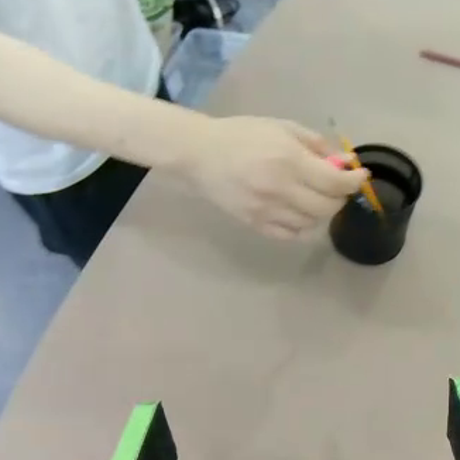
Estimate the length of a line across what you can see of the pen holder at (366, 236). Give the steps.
Real size ≈ 12.2 cm
Opposite edges: (357, 263), (396, 149)
Apparent size = √((396 - 357)² + (263 - 149)²) = 120 px
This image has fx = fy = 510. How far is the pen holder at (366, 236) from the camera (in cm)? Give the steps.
Distance = focal length · real size / apparent size = 510 · 12.2 / 120 = 51.9 cm
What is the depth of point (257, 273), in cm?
52.8
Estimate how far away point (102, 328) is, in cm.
50.0
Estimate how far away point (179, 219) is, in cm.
55.7
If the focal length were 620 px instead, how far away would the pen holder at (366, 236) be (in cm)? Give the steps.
Distance = focal length · real size / apparent size = 620 · 12.2 / 120 = 63.0 cm
